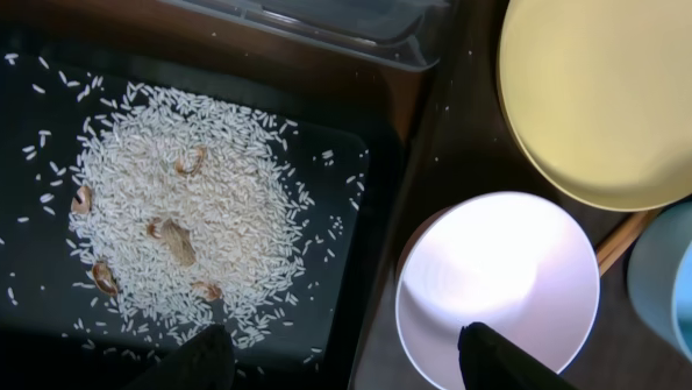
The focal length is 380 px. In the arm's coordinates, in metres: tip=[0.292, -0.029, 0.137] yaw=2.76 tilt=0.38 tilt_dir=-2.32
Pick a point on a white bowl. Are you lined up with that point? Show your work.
White bowl: at (499, 269)
Going straight down, the gripper lands at: (309, 241)
Gap right in the image ≈ 0.126 m
Gap up in the image ≈ -0.021 m
Image right, in the arm's axes = (cos(yaw), sin(yaw)) = (cos(2.76), sin(2.76)) = (-0.928, 0.372)
Image up, in the arm's axes = (-sin(yaw), cos(yaw)) = (-0.372, -0.928)
Move = gap right × image right + gap up × image up = 0.126 × (-0.928, 0.372) + (-0.021) × (-0.372, -0.928) = (-0.109, 0.066) m
Goal = tip + move = (0.292, -0.029) + (-0.109, 0.066) = (0.183, 0.037) m
Length of the move = √((-0.109)² + 0.066²) = 0.127 m
Lined up (within 0.02 m)? 0.127 ≥ 0.02, so no
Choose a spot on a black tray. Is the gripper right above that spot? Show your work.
Black tray: at (31, 367)
Going straight down, the gripper lands at: (309, 241)
Gap right in the image ≈ -0.164 m
Gap up in the image ≈ -0.073 m
Image right, in the arm's axes = (cos(yaw), sin(yaw)) = (cos(2.76), sin(2.76)) = (-0.928, 0.372)
Image up, in the arm's axes = (-sin(yaw), cos(yaw)) = (-0.372, -0.928)
Move = gap right × image right + gap up × image up = -0.164 × (-0.928, 0.372) + (-0.073) × (-0.372, -0.928) = (0.179, 0.007) m
Goal = tip + move = (0.292, -0.029) + (0.179, 0.007) = (0.471, -0.022) m
Length of the move = √(0.179² + 0.007²) = 0.179 m
Lined up (within 0.02 m)? 0.179 ≥ 0.02, so no
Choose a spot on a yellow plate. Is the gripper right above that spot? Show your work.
Yellow plate: at (605, 59)
Going straight down, the gripper lands at: (309, 241)
Gap right in the image ≈ 0.192 m
Gap up in the image ≈ 0.118 m
Image right, in the arm's axes = (cos(yaw), sin(yaw)) = (cos(2.76), sin(2.76)) = (-0.928, 0.372)
Image up, in the arm's axes = (-sin(yaw), cos(yaw)) = (-0.372, -0.928)
Move = gap right × image right + gap up × image up = 0.192 × (-0.928, 0.372) + 0.118 × (-0.372, -0.928) = (-0.222, -0.038) m
Goal = tip + move = (0.292, -0.029) + (-0.222, -0.038) = (0.070, -0.067) m
Length of the move = √((-0.222)² + (-0.038)²) = 0.225 m
Lined up (within 0.02 m)? 0.225 ≥ 0.02, so no
